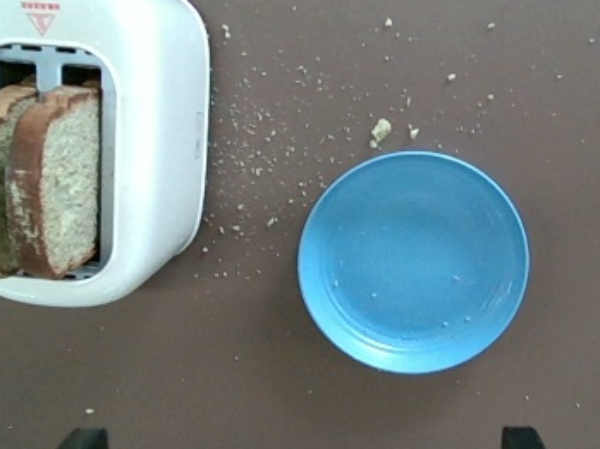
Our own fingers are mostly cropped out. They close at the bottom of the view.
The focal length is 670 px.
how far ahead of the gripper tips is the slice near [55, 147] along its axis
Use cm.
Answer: Roughly 20.6 cm ahead of the tips.
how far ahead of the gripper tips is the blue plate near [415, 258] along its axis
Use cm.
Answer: Roughly 42.2 cm ahead of the tips.
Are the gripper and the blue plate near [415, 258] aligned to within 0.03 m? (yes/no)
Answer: No.
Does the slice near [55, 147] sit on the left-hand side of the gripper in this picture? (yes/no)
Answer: Yes.
